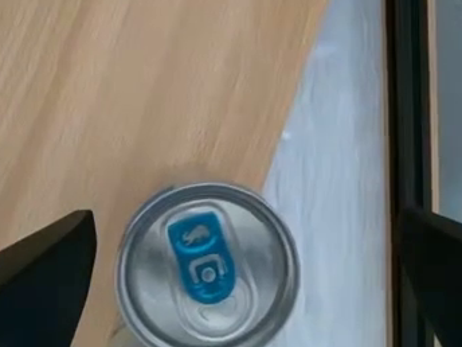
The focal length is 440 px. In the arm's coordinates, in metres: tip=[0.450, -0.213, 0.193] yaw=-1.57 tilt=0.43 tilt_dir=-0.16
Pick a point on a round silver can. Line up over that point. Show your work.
Round silver can: at (207, 273)
Spot straight below the gripper: (239, 233)
Gap right in the picture ≈ -0.009 m
Gap up in the picture ≈ -0.010 m
Picture right, in the arm's axes = (cos(yaw), sin(yaw)) = (cos(-1.57), sin(-1.57)) = (0.001, -1.000)
Picture up, in the arm's axes = (-sin(yaw), cos(yaw)) = (1.000, 0.001)
Move = gap right · picture right + gap up · picture up = -0.009 · (0.001, -1.000) + (-0.010) · (1.000, 0.001) = (-0.010, 0.009) m
Target = tip + move = (0.450, -0.213) + (-0.010, 0.009) = (0.440, -0.204) m
Distance to move = √((-0.010)² + 0.009²) = 0.013 m
Lined up already (within 0.02 m)? 0.013 < 0.02, so yes
